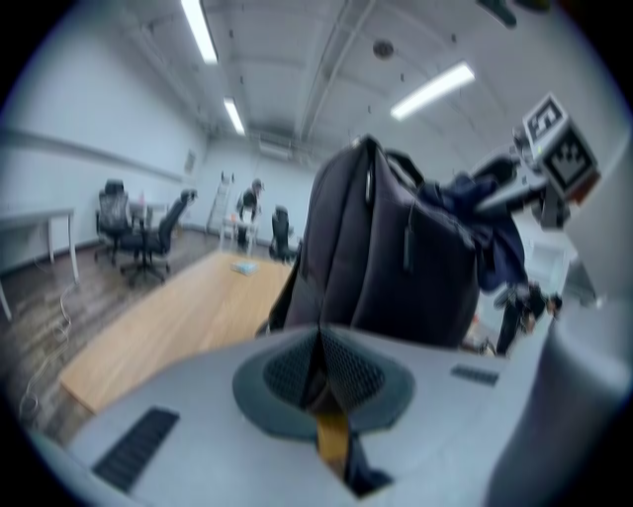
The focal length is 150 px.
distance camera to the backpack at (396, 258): 0.1 m.
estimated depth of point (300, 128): 3.1 m.
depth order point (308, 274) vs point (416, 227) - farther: Point (308, 274).
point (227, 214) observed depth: 4.0 m.
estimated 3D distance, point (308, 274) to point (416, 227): 0.1 m.
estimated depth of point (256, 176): 4.0 m.
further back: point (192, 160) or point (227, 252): Point (192, 160).
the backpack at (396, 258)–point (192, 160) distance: 5.3 m.
